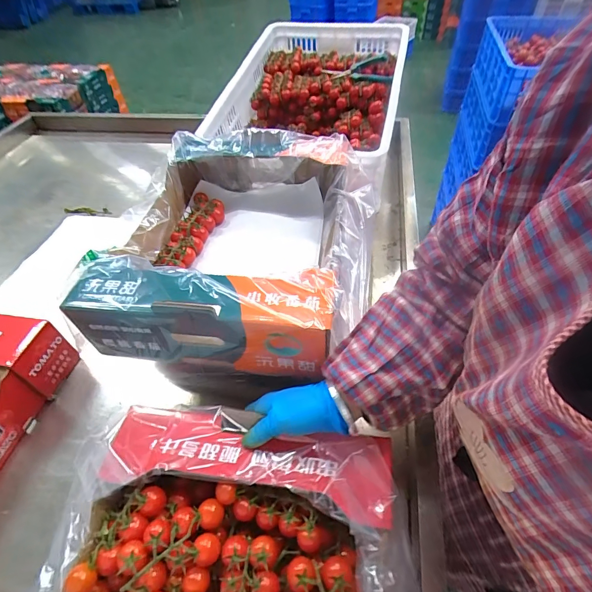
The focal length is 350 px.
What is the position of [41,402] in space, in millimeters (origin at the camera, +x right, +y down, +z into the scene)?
(-375, 156, 519)

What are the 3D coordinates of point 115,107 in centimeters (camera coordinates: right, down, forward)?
(-115.8, -121.2, 226.4)

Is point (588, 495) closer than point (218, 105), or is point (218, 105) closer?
point (588, 495)

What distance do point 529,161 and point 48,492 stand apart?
24.14 inches

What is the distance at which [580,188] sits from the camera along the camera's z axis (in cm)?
17.0

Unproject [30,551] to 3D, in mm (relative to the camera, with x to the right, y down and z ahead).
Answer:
(-308, 297, 410)

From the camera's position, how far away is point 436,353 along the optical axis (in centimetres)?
32.1

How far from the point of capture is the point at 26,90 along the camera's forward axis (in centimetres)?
194.8

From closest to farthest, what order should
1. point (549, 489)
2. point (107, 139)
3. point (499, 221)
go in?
point (549, 489) → point (499, 221) → point (107, 139)

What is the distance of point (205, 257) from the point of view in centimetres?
55.5

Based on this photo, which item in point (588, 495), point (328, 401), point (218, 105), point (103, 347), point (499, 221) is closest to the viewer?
point (588, 495)

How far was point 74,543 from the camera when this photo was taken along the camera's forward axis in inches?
13.32

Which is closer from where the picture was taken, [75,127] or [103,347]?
[103,347]

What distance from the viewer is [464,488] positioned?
0.471 m

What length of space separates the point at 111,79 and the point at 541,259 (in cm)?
276.3

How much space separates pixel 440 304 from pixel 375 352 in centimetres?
7.8

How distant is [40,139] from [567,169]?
1.407m

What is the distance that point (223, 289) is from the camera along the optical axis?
366 mm

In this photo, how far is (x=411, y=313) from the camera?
341 mm

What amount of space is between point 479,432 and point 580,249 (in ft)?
0.423

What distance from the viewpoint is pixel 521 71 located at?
97.1cm

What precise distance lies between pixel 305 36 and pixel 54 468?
45.95 inches

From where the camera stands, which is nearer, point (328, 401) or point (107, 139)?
point (328, 401)
